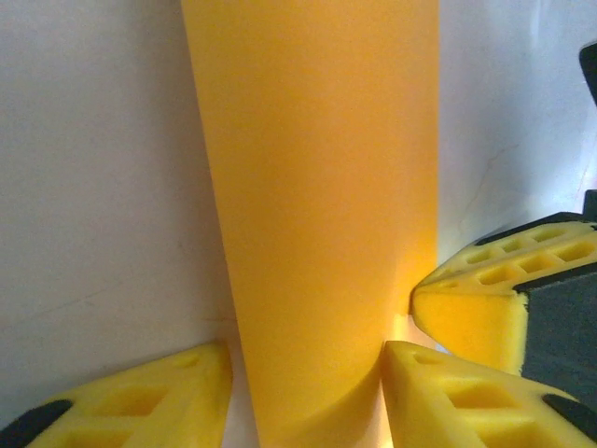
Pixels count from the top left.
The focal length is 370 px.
Prompt: I need to know if the paper near <317, 187> is closer than 0.18 m to the camera. Answer in JSON.
Response: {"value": true}

Prompt: Does the spot at pixel <517, 74> fall at a range of less than 0.067 m from the camera? Answer in JSON.
Response: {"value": false}

Prompt: how far away is the spot at pixel <555, 401> from the paper near <317, 187>
Measure in meters. Answer in JSON.
Response: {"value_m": 0.060}

